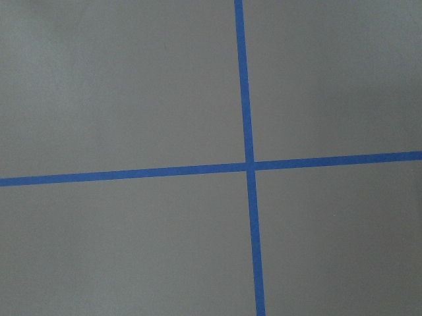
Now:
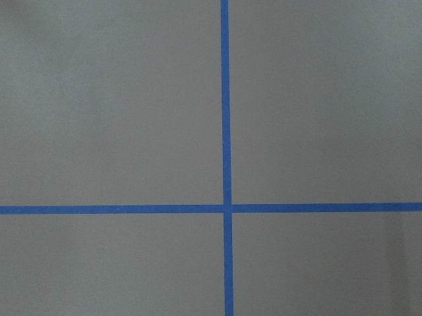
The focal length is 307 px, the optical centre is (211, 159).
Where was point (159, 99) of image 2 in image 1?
[173, 58]
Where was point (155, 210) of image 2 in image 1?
[176, 172]
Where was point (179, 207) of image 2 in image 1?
[200, 167]
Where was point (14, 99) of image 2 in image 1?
[24, 68]
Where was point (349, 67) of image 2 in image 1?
[370, 12]
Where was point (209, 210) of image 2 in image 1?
[231, 169]
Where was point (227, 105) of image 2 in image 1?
[244, 59]
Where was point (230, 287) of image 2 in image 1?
[257, 245]
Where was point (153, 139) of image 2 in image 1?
[169, 100]
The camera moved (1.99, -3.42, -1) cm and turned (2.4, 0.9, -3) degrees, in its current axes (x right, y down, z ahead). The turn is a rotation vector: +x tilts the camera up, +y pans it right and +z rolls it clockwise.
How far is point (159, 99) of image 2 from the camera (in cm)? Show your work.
Match in image 1: (173, 58)
Lens distortion: small
Corrected for the turn = (173, 58) rotated by (-2.4, -0.9, 3) degrees = (174, 70)
Disparity in y = 70 - 99 = -29 px
Pixels from centre = 70 - 159 = -89 px
Depth = (focal length * move down - pixels from centre * move ahead) / disparity = (307 * (-3.42) - (-89) * (-1)) / (-29) = (-1049.94 - 89) / (-29) = -1138.94 / (-29) = 39.3 cm
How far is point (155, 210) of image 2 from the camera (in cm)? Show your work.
Match in image 1: (176, 172)
Lens distortion: small
Corrected for the turn = (176, 172) rotated by (-2.4, -0.9, 3) degrees = (170, 183)
Disparity in y = 183 - 210 = -27 px
Pixels from centre = 183 - 159 = 24 px
Depth = (focal length * move down - pixels from centre * move ahead) / disparity = (307 * (-3.42) - 24 * (-1)) / (-27) = (-1049.94 - (-24)) / (-27) = -1025.94 / (-27) = 38.0 cm
